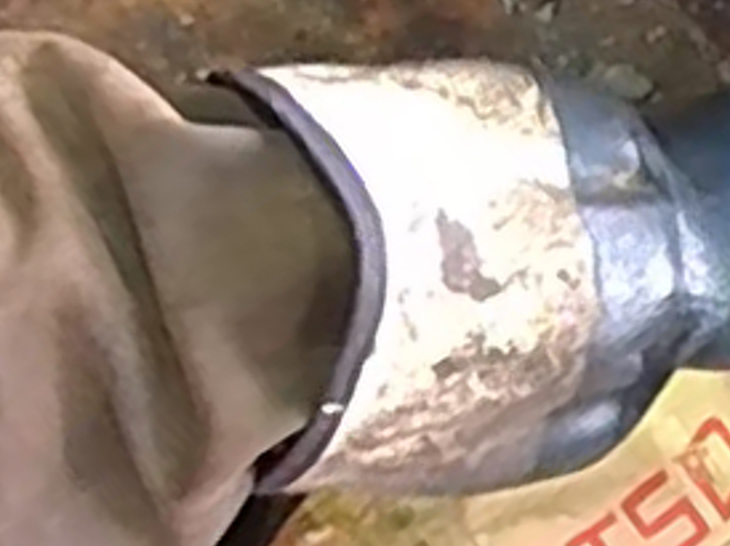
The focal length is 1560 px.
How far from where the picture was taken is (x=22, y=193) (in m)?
0.327

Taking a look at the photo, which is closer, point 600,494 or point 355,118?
point 355,118

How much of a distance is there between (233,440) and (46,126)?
0.080 metres

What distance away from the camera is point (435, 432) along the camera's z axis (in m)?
0.335

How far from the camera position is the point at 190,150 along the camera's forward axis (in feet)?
1.053

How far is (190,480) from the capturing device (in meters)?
0.331

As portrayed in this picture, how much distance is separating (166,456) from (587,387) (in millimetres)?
94

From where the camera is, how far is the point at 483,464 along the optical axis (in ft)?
1.165

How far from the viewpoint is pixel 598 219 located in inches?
12.84

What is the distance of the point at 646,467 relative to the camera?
0.810 meters

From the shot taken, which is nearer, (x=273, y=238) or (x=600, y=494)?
(x=273, y=238)

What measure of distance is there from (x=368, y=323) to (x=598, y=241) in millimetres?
54

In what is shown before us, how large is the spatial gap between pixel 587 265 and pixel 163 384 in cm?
9.2

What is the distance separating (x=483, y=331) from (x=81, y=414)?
0.092 m

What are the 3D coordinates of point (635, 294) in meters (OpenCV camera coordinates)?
(0.057, 0.005, 0.330)

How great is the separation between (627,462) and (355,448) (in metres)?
0.497

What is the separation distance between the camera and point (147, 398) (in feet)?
1.080

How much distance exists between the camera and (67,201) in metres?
0.328

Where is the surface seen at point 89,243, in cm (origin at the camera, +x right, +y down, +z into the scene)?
(-5.7, -0.6, 32.5)

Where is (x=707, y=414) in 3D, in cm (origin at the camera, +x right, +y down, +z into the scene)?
(18.0, 7.4, 82.3)
